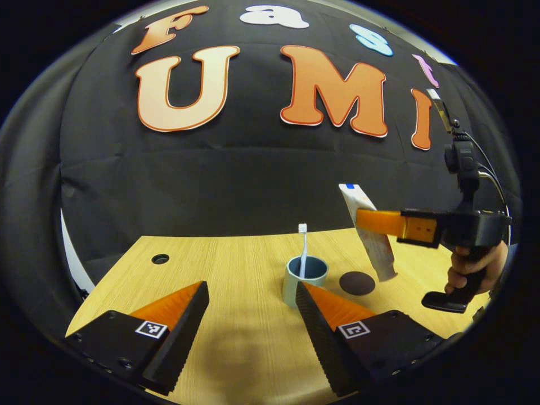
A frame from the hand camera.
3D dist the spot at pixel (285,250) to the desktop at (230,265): 7.1 inches
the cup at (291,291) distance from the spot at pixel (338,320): 10.3 inches
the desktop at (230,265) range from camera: 18.4 inches
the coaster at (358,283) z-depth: 14.9 inches
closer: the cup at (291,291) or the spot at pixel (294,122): the cup at (291,291)
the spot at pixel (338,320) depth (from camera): 3.2 inches
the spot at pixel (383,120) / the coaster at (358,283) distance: 22.8 inches
